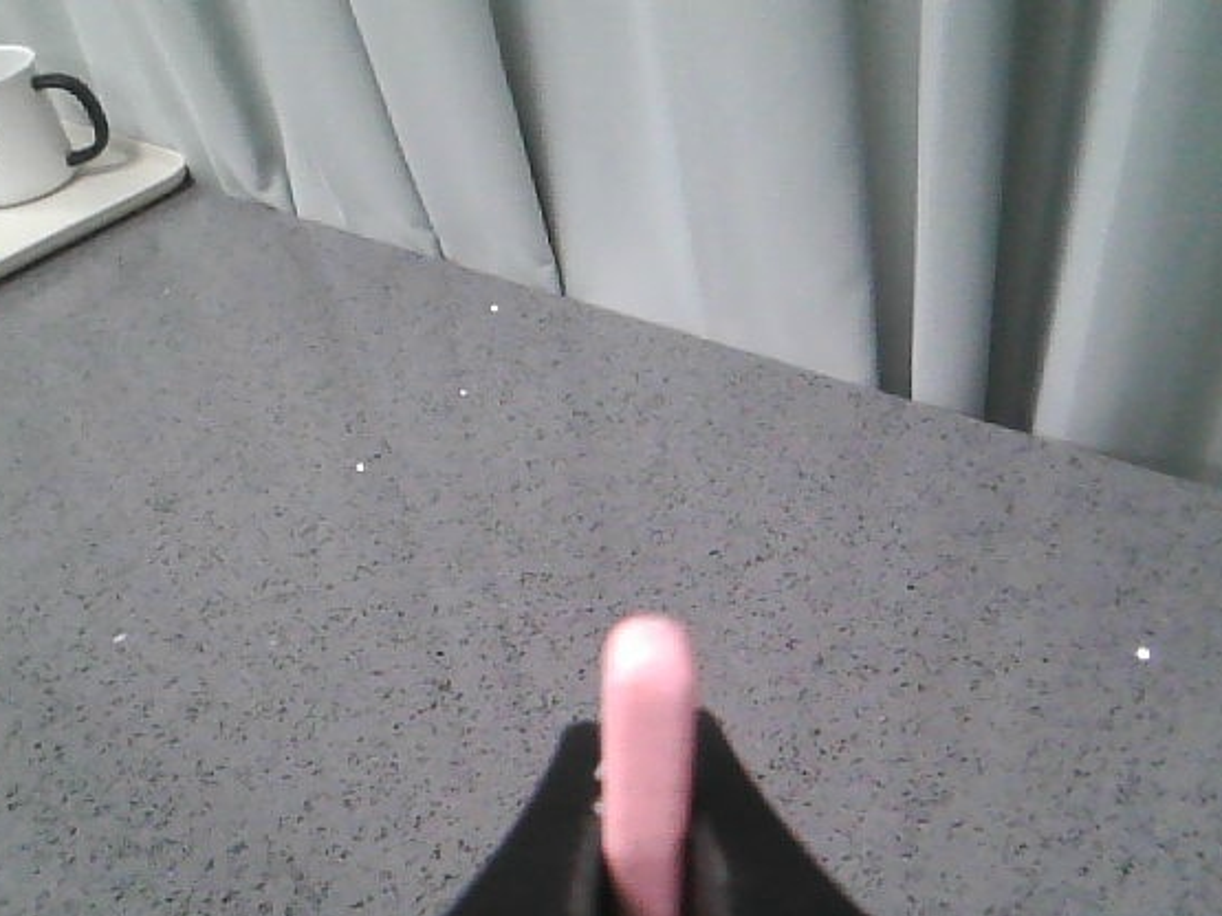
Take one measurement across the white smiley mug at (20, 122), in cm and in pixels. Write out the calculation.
Physical size ≈ 11.5 cm
Endpoints: (20, 47), (20, 201)
Size in the image = 201 − 47 = 154 px
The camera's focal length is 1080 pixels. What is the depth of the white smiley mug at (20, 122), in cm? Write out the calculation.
Distance from the camera = focal length × physical size ÷ size in the image = 1080 × 11.5 ÷ 154 = 80.6 cm
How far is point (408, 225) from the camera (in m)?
0.667
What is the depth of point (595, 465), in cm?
50.5
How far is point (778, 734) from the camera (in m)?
0.383
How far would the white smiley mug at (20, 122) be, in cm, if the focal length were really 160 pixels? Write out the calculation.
Distance from the camera = focal length × physical size ÷ size in the image = 160 × 11.5 ÷ 154 = 11.9 cm
